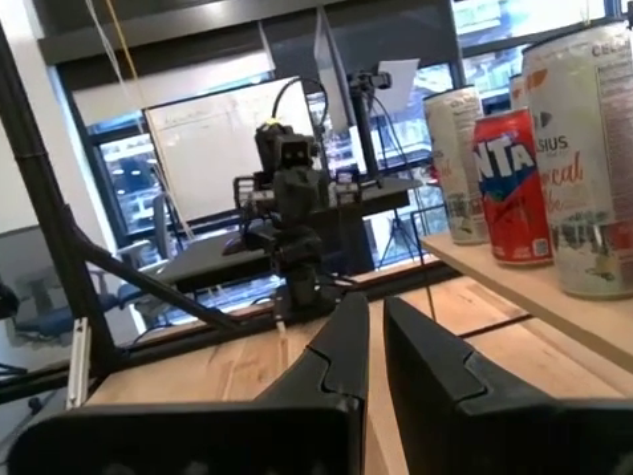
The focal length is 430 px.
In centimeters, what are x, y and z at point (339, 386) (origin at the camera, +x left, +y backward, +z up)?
(-0.3, -6.2, -2.1)

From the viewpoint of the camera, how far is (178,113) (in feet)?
11.472

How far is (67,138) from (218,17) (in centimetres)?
161.1

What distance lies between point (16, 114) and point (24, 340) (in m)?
2.872

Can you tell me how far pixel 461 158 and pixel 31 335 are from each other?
3.317 meters

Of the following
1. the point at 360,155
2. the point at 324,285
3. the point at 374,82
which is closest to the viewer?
the point at 324,285

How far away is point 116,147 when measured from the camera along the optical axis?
3802mm

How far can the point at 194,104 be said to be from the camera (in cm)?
348.8

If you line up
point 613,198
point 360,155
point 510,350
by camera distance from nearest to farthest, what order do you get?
point 613,198
point 510,350
point 360,155

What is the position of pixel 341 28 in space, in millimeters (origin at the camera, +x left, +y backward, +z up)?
(-231, -3820, 1874)

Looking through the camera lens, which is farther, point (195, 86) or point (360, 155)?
point (195, 86)

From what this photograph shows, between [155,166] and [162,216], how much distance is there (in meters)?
0.510

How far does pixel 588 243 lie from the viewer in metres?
0.241

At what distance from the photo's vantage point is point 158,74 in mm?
3744

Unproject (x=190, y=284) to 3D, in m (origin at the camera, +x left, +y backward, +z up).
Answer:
(0.336, -1.175, -0.126)

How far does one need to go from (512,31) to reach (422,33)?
884 millimetres

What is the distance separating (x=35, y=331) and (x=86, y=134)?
1761 millimetres

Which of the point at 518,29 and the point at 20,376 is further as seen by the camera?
the point at 518,29

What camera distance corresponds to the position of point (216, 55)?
3723mm

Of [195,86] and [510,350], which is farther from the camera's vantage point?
[195,86]

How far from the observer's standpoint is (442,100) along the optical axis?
408 mm

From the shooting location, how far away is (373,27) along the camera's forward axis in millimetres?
3818

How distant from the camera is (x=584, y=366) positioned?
0.424 m
